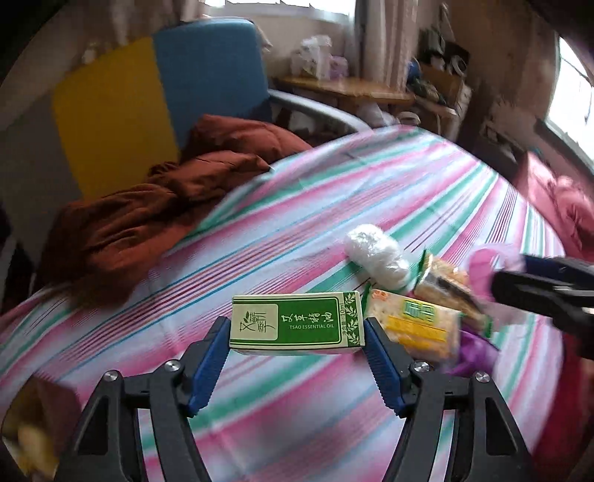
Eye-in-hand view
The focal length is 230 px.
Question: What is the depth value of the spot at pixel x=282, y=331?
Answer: around 10.9 cm

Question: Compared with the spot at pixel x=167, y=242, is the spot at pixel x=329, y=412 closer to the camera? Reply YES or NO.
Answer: YES

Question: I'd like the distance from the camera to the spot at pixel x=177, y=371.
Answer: around 6.9 cm

